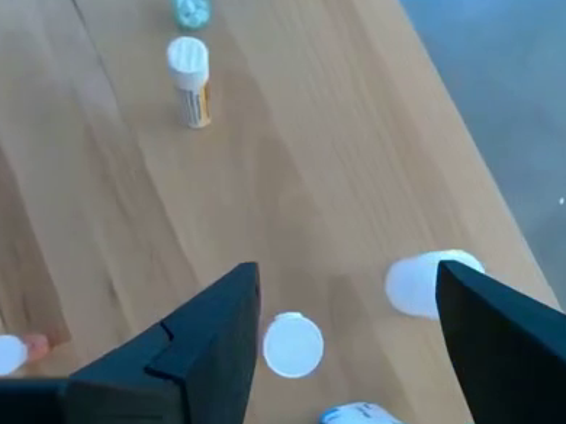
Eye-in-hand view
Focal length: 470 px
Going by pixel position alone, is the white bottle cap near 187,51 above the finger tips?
yes
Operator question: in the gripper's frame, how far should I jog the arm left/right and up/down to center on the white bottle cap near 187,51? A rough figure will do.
7 cm left, then 4 cm up
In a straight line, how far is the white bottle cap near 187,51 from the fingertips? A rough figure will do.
approx. 15 cm
